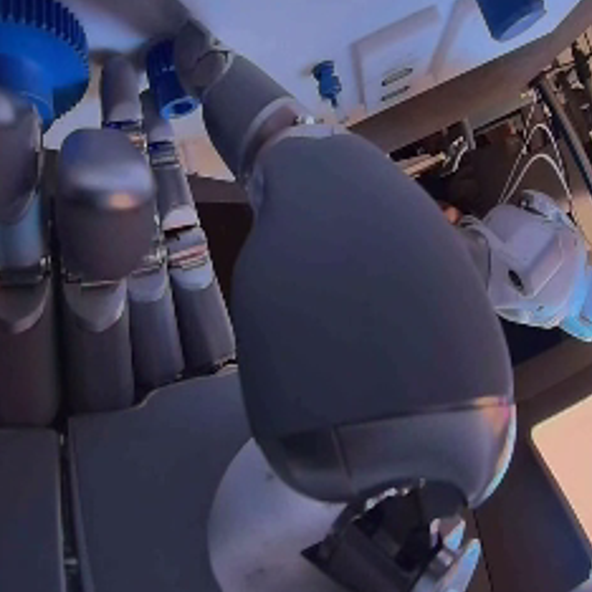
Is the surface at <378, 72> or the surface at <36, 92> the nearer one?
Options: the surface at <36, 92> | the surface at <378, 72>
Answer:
the surface at <36, 92>
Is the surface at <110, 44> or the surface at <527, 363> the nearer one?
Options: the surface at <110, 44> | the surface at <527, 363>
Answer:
the surface at <110, 44>
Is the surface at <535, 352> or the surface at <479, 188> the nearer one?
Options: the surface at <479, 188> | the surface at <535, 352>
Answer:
the surface at <479, 188>
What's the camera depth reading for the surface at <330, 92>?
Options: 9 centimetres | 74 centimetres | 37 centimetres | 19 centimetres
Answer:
19 centimetres
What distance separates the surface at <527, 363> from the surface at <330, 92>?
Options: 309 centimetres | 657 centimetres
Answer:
309 centimetres
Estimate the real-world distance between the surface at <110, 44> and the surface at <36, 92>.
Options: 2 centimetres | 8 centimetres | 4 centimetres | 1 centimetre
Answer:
4 centimetres
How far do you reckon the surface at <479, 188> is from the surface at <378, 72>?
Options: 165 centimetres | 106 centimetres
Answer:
165 centimetres
